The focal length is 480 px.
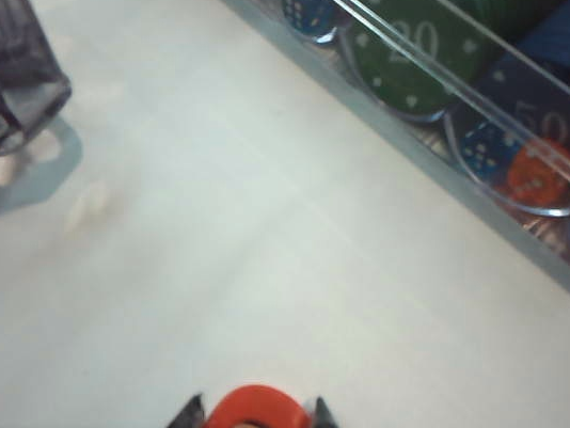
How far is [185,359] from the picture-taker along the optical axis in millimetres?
113

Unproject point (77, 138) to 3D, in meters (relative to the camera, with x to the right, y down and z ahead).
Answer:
(-0.058, -0.021, 0.138)

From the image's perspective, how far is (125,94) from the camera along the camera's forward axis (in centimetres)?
14.5

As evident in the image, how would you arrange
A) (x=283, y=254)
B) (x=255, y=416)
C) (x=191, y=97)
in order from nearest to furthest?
1. (x=255, y=416)
2. (x=283, y=254)
3. (x=191, y=97)

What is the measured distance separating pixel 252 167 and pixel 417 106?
0.05 m

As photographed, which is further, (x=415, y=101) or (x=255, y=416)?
(x=415, y=101)

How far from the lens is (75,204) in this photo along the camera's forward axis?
12.9cm

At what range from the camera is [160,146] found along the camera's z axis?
0.14 m

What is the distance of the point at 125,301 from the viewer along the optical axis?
119 mm

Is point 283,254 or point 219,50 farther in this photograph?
point 219,50

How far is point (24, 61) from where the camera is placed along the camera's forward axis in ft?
0.31

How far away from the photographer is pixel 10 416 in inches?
4.20

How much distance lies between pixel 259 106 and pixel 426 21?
52 mm

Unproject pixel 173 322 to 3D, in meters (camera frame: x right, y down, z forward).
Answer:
(-0.027, 0.026, 0.117)

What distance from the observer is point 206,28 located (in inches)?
6.23

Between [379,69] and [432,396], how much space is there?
0.09 m

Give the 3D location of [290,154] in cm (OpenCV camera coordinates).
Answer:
(0.2, -1.7, 13.9)

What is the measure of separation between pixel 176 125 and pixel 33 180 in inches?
1.59

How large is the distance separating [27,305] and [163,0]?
10.4cm

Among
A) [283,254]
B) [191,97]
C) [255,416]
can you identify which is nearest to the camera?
[255,416]

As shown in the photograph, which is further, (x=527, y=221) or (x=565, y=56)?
(x=527, y=221)

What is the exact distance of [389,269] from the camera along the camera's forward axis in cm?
12.5

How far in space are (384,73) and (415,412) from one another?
0.296 feet
